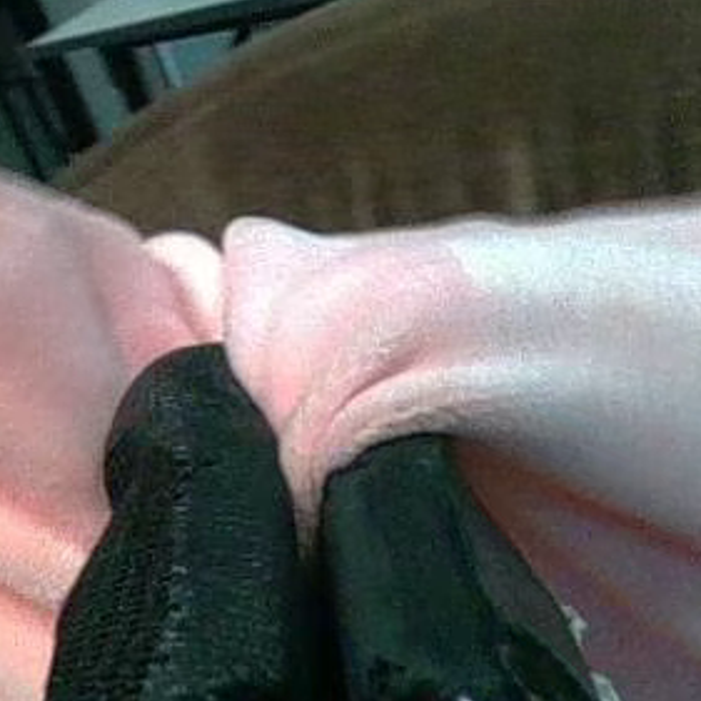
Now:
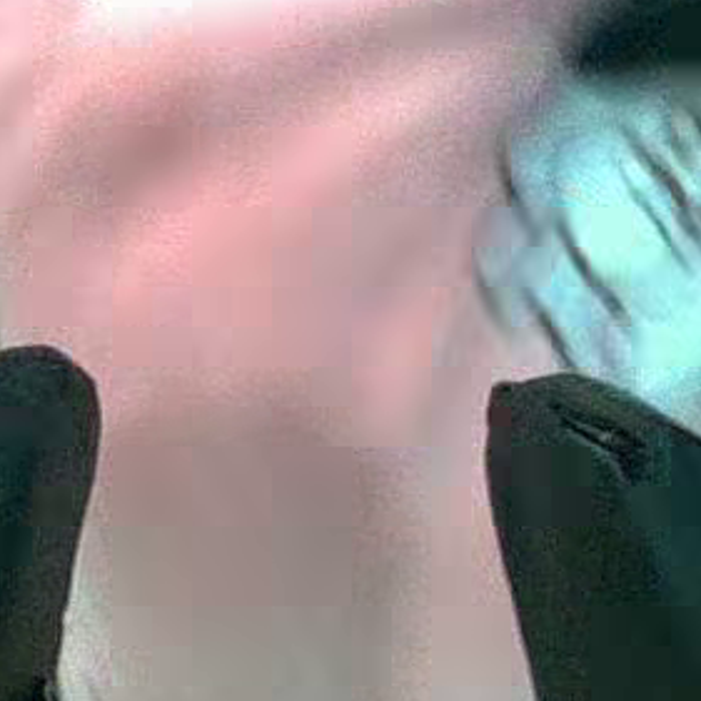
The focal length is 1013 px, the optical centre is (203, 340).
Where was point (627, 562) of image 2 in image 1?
on the gripper
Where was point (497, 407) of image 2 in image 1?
on the gripper
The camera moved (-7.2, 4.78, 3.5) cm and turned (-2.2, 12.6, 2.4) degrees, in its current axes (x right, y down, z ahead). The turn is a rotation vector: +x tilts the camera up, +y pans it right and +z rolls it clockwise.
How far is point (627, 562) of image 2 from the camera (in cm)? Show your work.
Same point in image 1: it moves with the camera, so can't triangulate
Depth by eye ~ 7.2 cm
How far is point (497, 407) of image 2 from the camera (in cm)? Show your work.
Same point in image 1: it moves with the camera, so can't triangulate
Depth by eye ~ 9.9 cm
